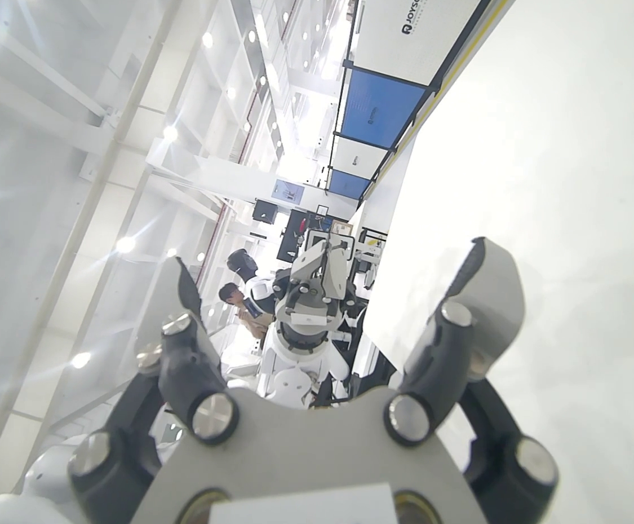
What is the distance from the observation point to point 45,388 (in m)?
3.418

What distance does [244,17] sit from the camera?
3.835 meters

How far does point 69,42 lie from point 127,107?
68.7 centimetres

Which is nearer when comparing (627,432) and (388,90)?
(627,432)

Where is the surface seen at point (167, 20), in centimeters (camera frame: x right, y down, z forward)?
(-193.0, -314.8, 311.6)

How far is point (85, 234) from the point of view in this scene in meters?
3.272

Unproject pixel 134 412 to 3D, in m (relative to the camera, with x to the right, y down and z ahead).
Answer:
(-0.049, 0.040, 0.077)

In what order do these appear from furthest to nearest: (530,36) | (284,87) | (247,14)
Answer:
(284,87), (247,14), (530,36)

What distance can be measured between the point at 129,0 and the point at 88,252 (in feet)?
9.950

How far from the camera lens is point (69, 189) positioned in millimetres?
3115

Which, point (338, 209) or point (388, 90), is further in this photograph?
point (338, 209)

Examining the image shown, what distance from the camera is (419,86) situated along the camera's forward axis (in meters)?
2.242

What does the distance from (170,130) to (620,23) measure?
13.785 ft

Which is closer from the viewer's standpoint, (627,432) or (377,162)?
(627,432)

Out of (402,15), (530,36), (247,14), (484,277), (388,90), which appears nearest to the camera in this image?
(484,277)

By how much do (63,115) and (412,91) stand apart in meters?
3.737

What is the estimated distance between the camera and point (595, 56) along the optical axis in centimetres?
17.0

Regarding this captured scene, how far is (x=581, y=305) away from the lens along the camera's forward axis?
0.156 metres

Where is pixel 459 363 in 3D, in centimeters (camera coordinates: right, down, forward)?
(3.7, 2.6, 6.5)

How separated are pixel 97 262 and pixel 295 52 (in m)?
5.027

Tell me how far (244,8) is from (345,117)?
9.331 ft

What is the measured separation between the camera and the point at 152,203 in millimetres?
3834

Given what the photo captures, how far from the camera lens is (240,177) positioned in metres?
3.757
